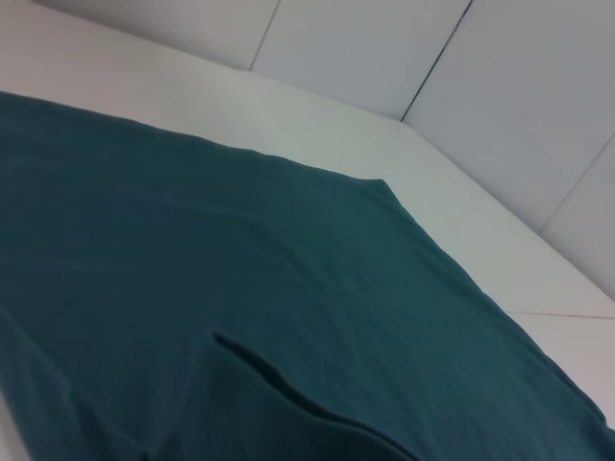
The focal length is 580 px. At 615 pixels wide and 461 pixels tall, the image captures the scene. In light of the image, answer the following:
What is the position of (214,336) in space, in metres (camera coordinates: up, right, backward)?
(-0.067, -0.057, -0.386)

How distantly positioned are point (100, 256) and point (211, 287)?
8.0 centimetres

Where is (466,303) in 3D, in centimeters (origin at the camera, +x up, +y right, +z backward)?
(-7.2, 17.1, -60.7)

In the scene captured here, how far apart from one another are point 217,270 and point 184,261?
0.026 metres

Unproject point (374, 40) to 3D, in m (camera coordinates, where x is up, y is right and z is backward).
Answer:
(0.352, 0.133, -1.068)

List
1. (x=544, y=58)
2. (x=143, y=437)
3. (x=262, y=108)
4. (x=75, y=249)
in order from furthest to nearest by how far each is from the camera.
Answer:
1. (x=544, y=58)
2. (x=262, y=108)
3. (x=75, y=249)
4. (x=143, y=437)

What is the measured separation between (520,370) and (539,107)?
609 millimetres

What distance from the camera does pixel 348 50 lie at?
1.055 meters

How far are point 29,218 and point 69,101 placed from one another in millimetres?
221

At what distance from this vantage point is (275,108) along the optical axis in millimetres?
883

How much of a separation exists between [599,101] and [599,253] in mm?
238

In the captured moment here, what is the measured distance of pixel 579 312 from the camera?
75.5cm

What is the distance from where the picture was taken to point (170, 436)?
301mm

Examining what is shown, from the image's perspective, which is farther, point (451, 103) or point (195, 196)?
point (451, 103)

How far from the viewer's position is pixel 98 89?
63.3 cm

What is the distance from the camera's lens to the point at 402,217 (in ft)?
2.382

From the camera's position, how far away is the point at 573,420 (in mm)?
505

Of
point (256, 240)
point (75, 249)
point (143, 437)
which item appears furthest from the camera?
point (256, 240)

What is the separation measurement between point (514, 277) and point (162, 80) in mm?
515

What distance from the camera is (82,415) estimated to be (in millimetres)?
289

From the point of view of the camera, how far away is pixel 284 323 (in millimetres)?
431

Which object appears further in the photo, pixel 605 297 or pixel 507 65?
pixel 507 65

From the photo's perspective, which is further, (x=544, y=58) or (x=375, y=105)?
(x=375, y=105)
